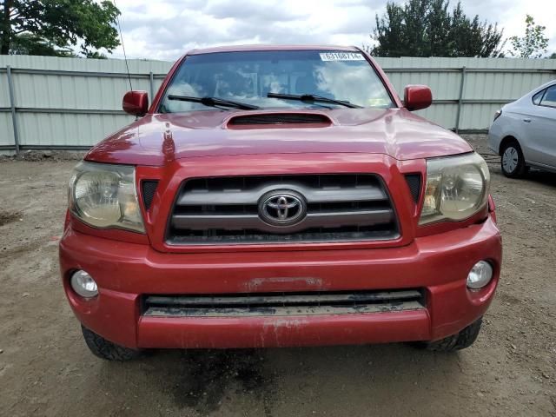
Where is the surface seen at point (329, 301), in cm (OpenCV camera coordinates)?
(20, 36, 172)

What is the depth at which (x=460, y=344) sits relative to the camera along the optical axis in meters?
2.20

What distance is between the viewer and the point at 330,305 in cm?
173

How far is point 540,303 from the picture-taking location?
2.99 m

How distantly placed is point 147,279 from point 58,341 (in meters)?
1.34

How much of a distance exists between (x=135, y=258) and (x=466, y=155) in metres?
1.38

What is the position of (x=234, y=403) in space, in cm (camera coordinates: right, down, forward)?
(-20, 89, 203)

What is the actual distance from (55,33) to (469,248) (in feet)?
84.2

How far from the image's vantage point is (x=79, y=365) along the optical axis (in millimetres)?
2365

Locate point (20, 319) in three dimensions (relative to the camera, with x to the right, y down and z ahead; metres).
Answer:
(-1.65, 0.71, 2.86)

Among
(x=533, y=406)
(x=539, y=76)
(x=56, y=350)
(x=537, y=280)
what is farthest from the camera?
(x=539, y=76)

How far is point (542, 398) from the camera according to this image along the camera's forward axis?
205 centimetres

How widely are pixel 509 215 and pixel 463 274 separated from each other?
3870 millimetres

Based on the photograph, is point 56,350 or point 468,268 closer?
point 468,268

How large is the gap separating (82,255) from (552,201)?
19.0 feet

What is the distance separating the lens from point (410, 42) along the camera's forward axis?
41.5 m

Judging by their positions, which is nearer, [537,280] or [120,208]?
[120,208]

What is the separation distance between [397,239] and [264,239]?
51 centimetres

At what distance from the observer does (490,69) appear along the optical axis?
11773mm

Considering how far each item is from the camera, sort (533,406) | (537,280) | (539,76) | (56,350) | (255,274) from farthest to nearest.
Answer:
(539,76), (537,280), (56,350), (533,406), (255,274)

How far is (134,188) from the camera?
5.70ft

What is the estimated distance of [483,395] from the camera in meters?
2.08

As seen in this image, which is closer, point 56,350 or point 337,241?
point 337,241
